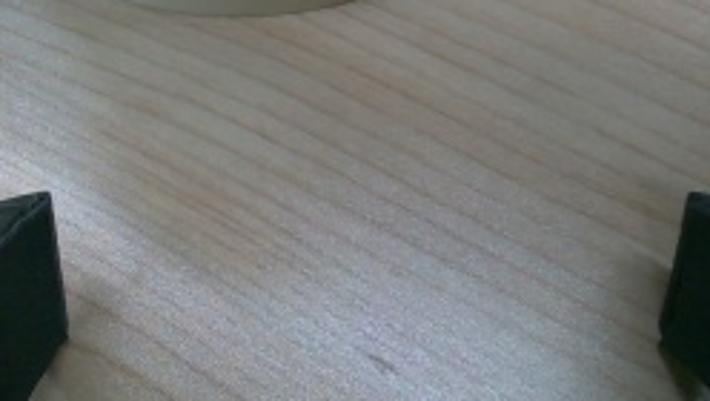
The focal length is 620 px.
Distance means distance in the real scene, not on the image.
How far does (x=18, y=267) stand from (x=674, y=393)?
94mm

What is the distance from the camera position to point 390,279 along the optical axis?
103mm

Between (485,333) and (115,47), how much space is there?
86mm

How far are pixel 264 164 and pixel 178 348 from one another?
0.113ft

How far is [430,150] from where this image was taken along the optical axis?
0.113 metres

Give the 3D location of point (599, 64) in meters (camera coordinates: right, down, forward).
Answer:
(0.047, -0.026, 0.122)

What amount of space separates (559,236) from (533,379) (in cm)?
2.4

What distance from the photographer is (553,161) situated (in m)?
0.113

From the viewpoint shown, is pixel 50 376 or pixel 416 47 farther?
pixel 416 47

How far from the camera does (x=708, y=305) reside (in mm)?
81

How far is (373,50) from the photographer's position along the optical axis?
12.1cm

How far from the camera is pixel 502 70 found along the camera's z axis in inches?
4.75

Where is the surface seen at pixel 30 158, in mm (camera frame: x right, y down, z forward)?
(-59, -7, 108)

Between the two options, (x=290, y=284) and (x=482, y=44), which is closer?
(x=290, y=284)

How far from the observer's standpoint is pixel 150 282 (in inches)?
3.95

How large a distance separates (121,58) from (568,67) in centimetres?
8.6

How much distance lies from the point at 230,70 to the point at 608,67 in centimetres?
7.3

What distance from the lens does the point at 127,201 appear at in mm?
106

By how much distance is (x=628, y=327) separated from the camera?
102 millimetres

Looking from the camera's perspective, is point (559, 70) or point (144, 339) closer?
point (144, 339)

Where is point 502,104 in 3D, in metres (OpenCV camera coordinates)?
(0.027, -0.018, 0.118)
